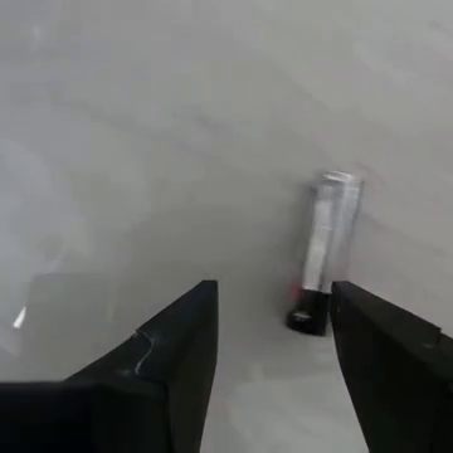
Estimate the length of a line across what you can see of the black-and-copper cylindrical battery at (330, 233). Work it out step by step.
Actual size: about 5.5 cm
Opposite edges: (309, 334), (343, 172)
Apparent size = sqrt((343 - 309)^2 + (334 - 172)^2) = 166 px
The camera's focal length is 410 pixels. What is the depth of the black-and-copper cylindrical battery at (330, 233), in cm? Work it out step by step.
Distance from the camera = focal length * actual size / apparent size = 410 * 5.5 / 166 = 13.6 cm
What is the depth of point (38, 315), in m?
0.13
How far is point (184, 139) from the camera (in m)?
0.14
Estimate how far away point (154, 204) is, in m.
0.13
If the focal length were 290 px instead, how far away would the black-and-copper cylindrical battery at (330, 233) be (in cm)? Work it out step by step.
Distance from the camera = focal length * actual size / apparent size = 290 * 5.5 / 166 = 9.6 cm
